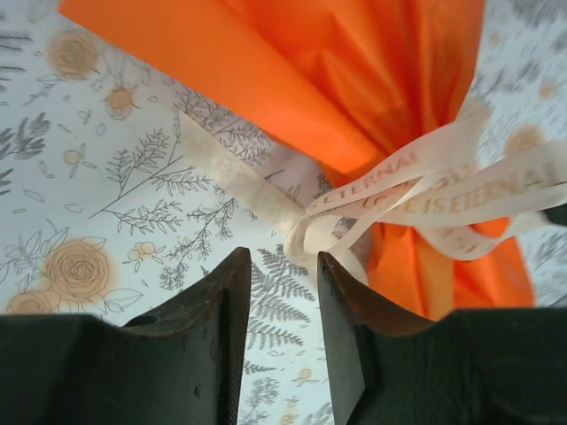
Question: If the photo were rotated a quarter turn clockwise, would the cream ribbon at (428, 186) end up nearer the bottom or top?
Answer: bottom

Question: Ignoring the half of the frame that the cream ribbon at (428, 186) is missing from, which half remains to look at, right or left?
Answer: right

